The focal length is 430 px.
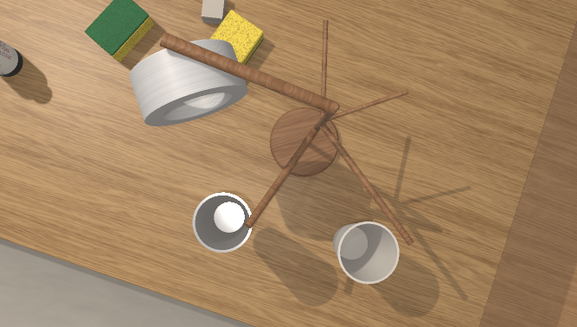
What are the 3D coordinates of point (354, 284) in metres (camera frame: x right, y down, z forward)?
(0.111, 0.205, 0.722)

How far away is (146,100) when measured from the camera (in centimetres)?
40.9

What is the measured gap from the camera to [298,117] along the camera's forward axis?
72.1cm

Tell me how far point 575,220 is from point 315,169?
1.24m

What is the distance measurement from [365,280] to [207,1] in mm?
508

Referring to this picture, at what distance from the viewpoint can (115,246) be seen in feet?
2.29

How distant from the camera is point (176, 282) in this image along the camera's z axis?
27.63 inches

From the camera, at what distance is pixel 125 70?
72.0cm

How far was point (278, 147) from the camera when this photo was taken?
71.5 centimetres

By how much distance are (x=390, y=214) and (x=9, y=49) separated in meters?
0.64

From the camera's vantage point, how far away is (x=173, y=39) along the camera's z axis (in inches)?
15.02

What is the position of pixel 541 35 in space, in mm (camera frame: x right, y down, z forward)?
(450, -228, 775)

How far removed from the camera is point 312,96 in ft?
1.39

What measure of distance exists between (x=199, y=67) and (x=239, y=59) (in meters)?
0.31

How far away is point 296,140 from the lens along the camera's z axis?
0.72 meters

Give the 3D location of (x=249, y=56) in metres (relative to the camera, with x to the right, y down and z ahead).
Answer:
(-0.066, -0.180, 0.723)
